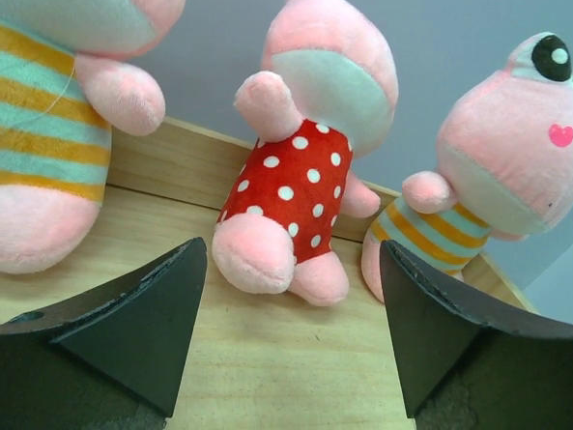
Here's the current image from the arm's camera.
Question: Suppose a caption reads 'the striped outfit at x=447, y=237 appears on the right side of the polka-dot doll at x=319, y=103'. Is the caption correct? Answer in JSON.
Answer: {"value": "yes"}

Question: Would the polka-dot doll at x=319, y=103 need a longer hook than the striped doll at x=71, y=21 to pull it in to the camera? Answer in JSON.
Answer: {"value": "yes"}

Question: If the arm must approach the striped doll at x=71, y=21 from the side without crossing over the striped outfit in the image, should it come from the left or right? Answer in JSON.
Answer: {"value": "left"}

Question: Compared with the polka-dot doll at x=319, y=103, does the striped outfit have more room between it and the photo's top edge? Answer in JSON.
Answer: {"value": "yes"}

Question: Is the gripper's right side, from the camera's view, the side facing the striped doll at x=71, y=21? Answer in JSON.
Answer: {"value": "no"}

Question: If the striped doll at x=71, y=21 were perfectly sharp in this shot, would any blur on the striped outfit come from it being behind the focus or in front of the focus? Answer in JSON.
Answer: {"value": "behind the focus"}

